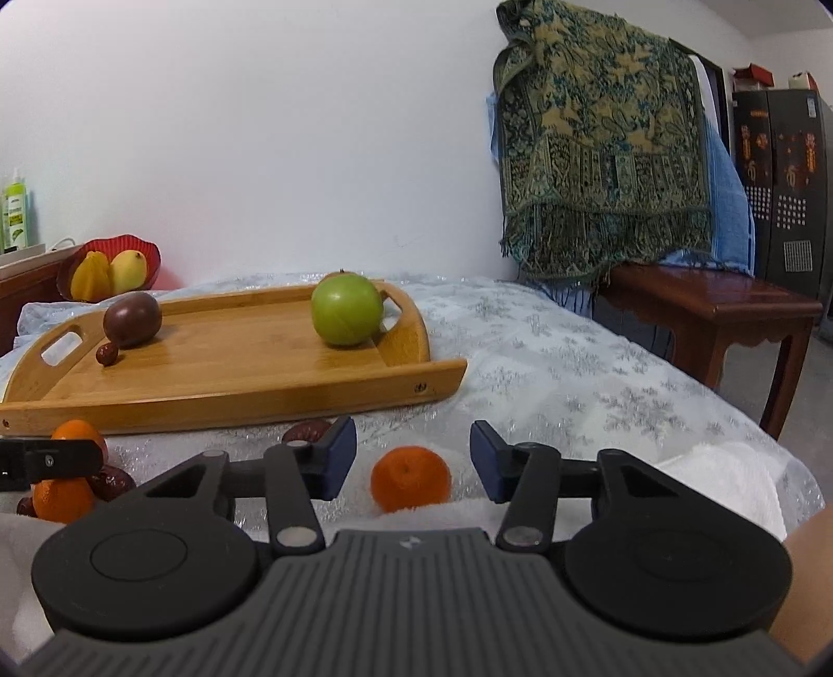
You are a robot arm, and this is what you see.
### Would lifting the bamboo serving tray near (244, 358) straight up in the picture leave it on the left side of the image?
Yes.

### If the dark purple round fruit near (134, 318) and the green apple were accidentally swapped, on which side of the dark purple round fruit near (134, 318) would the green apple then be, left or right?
Left.

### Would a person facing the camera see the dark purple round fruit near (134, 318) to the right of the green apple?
Yes.

